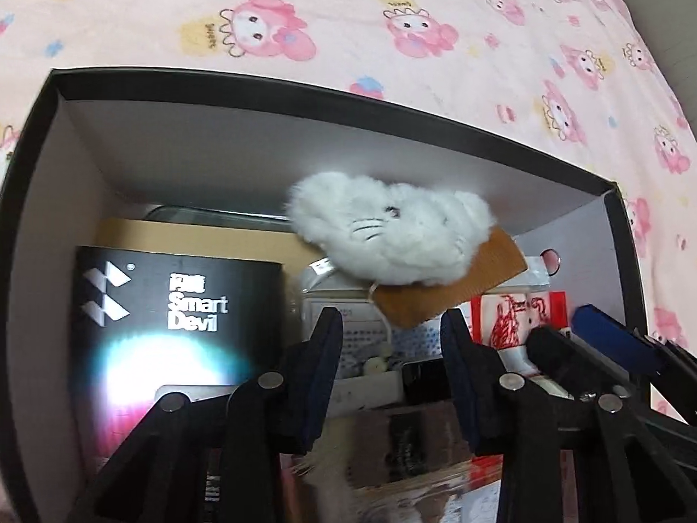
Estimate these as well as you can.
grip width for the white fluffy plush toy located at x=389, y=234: 5 centimeters.
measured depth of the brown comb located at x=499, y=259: 19 centimeters.
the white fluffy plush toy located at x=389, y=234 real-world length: 9 centimeters.
